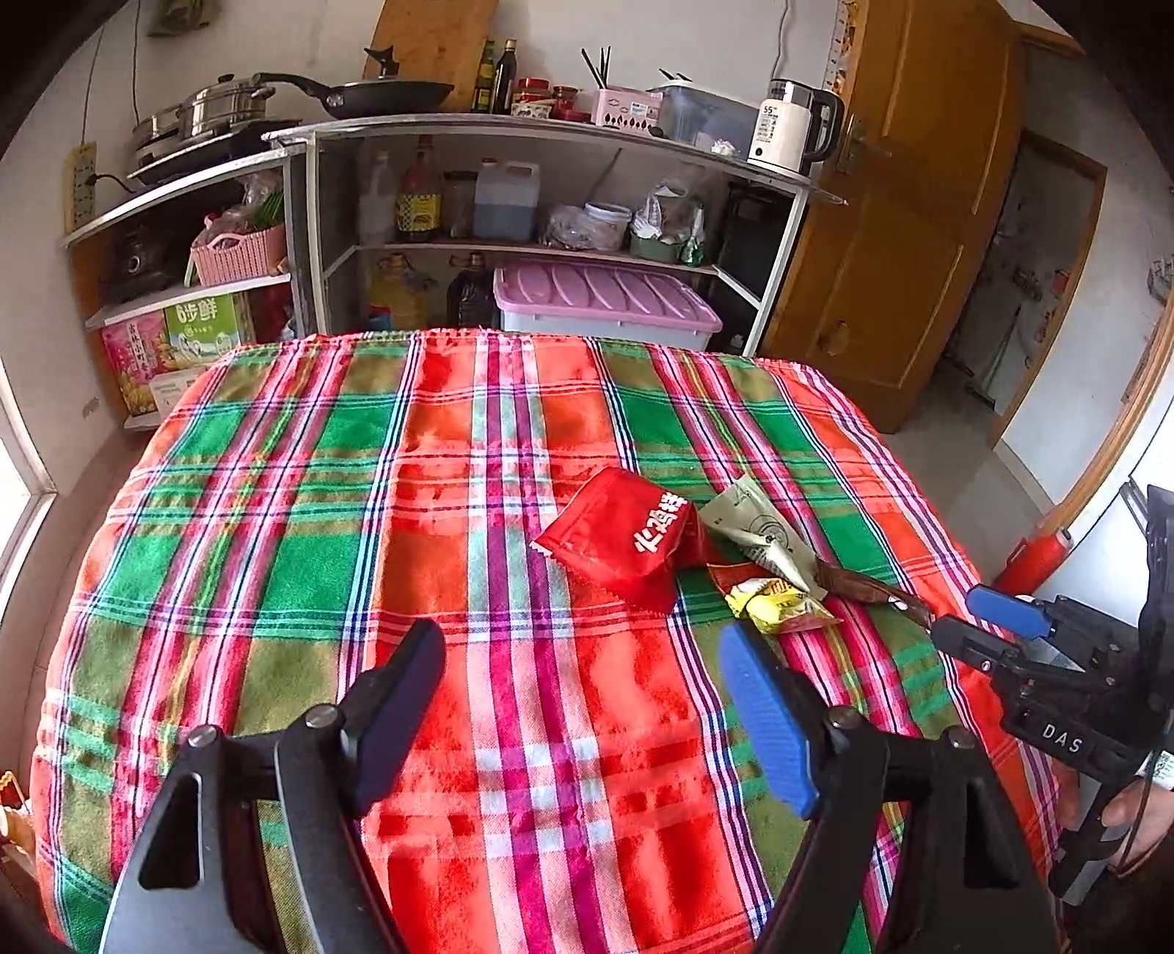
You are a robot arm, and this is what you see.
As the camera sees it, on which side, left or right, is the red snack packet at [624, 544] free to be touched without a sideways swipe also catching the long brown wrapper at [866, 588]? Answer: Left.
Going left to right through the image, is the red snack packet at [624, 544] the first of the red snack packet at [624, 544] and the long brown wrapper at [866, 588] you would count? Answer: Yes.
